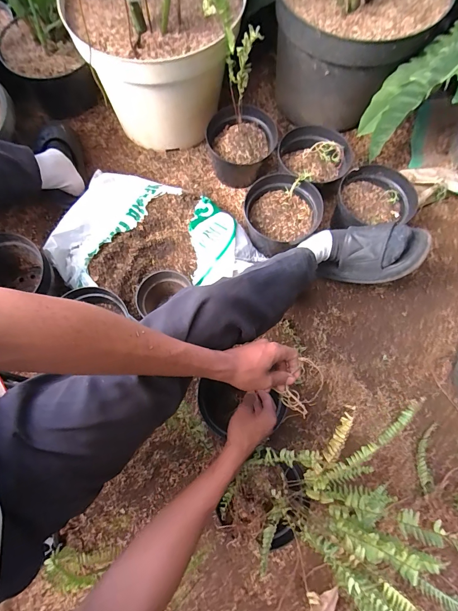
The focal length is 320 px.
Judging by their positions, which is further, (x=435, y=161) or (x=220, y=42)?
(x=435, y=161)

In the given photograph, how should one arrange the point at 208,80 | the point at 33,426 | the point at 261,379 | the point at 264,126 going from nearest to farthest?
1. the point at 33,426
2. the point at 261,379
3. the point at 208,80
4. the point at 264,126

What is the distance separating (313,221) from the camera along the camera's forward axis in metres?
0.760

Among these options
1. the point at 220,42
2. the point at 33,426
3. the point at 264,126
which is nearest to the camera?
the point at 33,426

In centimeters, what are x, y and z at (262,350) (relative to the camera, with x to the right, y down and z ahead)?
(4.5, 6.6, 44.4)

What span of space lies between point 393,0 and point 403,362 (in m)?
0.760

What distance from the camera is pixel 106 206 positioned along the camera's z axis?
77.9cm

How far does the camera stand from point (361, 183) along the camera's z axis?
811 millimetres

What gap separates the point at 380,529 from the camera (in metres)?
0.465

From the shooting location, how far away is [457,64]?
68.3 centimetres

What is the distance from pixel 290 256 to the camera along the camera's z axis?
62.3 centimetres

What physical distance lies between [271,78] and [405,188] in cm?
54.2

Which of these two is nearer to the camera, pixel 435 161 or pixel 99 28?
pixel 99 28

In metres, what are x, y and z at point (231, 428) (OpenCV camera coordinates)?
(0.002, 0.204, 0.505)

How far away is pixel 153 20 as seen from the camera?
690 millimetres

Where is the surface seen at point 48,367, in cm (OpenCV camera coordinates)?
(-16.4, 5.8, 27.1)

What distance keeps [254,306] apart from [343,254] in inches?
13.91

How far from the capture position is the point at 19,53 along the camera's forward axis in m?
0.803

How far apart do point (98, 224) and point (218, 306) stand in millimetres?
503

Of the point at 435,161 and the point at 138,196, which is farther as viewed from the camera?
the point at 435,161

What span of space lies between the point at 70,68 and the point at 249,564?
1.231 m

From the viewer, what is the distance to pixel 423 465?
0.663 m

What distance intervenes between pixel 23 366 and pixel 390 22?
35.79 inches
